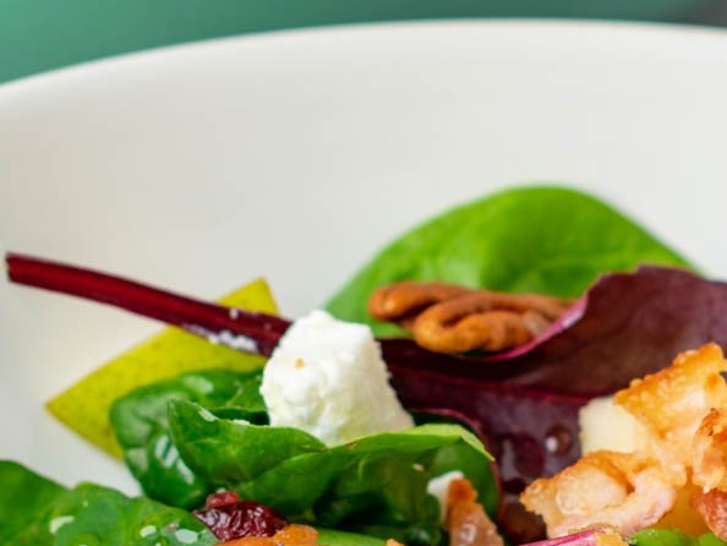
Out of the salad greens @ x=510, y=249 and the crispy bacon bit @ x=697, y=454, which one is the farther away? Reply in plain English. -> Farther: the salad greens
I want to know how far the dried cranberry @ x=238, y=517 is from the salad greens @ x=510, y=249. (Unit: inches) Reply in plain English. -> Roughly 2.2 inches in a straight line.
